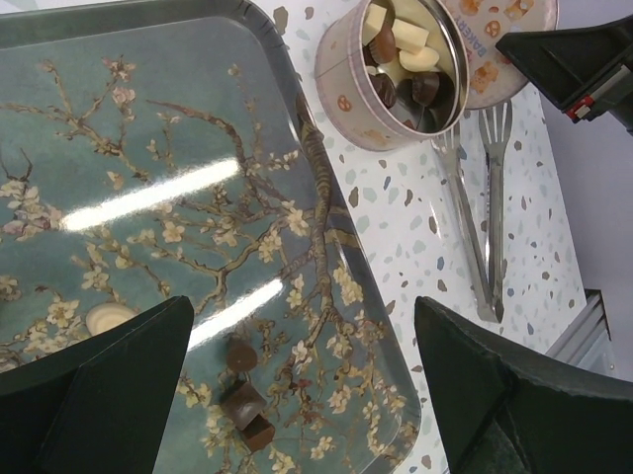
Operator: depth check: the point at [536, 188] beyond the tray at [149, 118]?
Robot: Yes.
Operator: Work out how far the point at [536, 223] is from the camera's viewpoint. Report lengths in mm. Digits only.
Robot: 554
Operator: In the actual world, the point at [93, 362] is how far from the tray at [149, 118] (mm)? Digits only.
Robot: 228
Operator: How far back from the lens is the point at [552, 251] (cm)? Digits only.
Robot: 57.8
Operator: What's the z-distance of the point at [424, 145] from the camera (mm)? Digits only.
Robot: 429
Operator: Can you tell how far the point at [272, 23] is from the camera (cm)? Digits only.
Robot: 30.6
